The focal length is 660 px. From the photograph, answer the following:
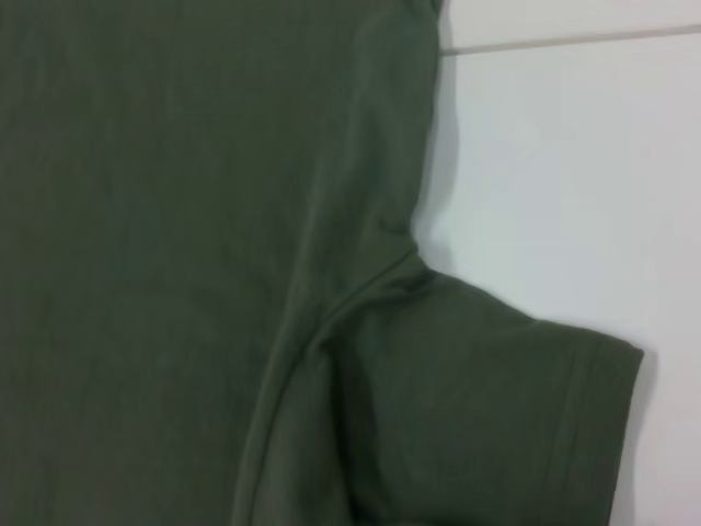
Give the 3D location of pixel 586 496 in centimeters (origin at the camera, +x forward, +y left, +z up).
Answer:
(20.4, -7.0, -7.1)

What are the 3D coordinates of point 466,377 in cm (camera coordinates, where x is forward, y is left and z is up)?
(22.7, -3.7, -3.9)

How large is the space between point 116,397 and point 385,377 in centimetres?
10.2

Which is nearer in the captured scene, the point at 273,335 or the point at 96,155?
the point at 273,335

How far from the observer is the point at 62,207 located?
0.30 metres

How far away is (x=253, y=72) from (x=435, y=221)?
4.89 inches

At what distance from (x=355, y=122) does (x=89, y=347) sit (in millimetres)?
143

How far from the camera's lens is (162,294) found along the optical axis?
10.60 inches

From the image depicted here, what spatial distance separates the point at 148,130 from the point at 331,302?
0.14 m

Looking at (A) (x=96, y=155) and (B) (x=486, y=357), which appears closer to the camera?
(B) (x=486, y=357)

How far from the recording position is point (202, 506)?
0.23 m

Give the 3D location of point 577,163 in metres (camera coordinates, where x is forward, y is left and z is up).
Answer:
(0.264, -0.087, 0.040)

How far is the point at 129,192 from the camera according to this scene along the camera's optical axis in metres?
0.30

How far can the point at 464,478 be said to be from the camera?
0.21 m

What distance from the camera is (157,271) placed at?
0.903ft

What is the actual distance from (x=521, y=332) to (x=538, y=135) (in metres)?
0.09

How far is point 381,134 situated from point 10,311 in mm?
172

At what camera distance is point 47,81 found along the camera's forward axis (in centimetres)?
34.8

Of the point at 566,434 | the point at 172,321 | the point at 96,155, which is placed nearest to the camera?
the point at 566,434

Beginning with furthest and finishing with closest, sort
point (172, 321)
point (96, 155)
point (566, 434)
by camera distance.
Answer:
point (96, 155)
point (172, 321)
point (566, 434)

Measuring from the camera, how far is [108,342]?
26.3cm

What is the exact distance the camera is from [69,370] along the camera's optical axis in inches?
10.23

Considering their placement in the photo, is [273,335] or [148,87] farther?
[148,87]
